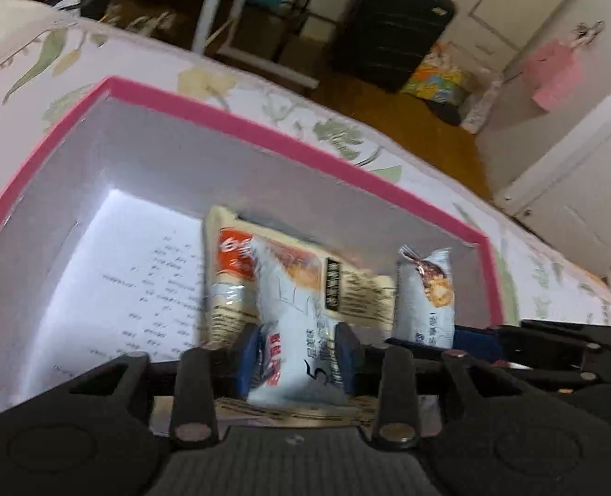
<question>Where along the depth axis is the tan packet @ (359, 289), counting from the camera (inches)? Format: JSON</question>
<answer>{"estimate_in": 9.7}</answer>
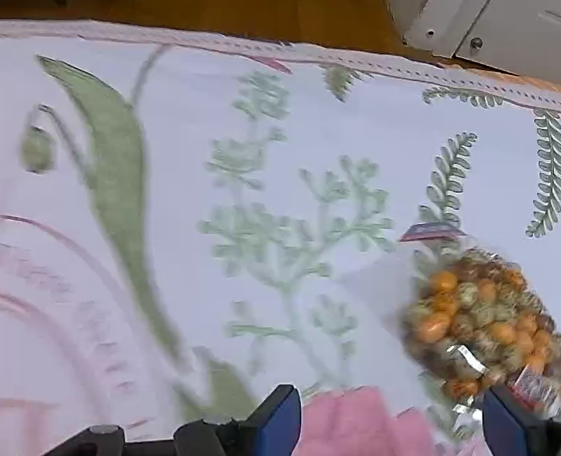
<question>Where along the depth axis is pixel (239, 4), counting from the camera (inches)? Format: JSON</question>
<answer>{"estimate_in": 48.5}</answer>
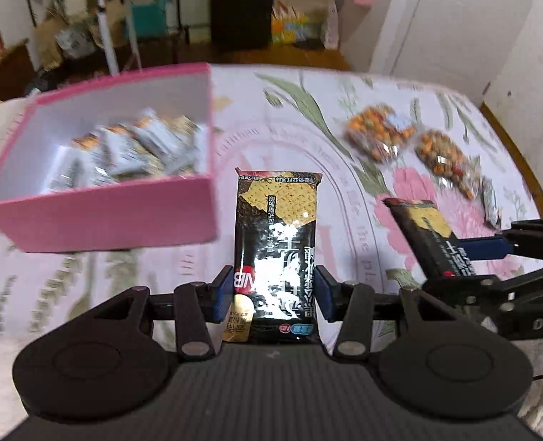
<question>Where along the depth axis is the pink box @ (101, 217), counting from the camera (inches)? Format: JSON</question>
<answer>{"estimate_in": 8.4}</answer>
